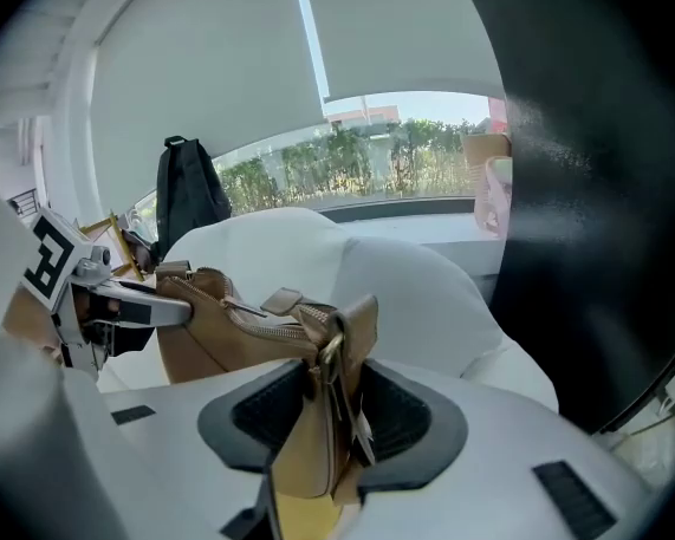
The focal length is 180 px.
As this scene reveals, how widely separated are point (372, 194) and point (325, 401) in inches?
27.97

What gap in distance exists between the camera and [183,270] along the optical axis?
154 mm

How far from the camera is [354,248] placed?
0.272 meters

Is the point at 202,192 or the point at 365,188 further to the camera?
the point at 365,188

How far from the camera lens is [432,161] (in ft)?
1.878

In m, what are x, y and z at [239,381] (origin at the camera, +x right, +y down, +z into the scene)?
(-0.044, 0.051, 0.067)

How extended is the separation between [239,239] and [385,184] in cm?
58.0

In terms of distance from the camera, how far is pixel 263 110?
1.510 feet

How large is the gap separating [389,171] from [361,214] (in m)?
0.213

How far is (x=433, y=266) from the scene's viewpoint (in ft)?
0.722

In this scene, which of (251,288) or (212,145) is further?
(212,145)

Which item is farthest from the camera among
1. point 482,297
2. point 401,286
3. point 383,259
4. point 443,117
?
point 443,117

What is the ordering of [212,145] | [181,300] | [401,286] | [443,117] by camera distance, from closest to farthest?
[181,300]
[401,286]
[443,117]
[212,145]

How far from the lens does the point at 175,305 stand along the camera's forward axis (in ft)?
0.470

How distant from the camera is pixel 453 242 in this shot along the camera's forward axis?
1.130ft

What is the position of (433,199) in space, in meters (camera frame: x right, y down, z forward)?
(0.350, -0.259, 0.578)

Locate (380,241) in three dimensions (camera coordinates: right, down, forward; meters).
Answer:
(0.064, -0.043, 0.260)

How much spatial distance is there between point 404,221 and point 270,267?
0.447 metres

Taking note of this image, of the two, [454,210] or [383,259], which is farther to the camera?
[454,210]

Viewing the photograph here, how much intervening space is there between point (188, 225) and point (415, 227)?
0.737 meters

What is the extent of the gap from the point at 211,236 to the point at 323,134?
54.7 centimetres

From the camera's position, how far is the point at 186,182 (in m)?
0.481

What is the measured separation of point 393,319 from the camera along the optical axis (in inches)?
8.11
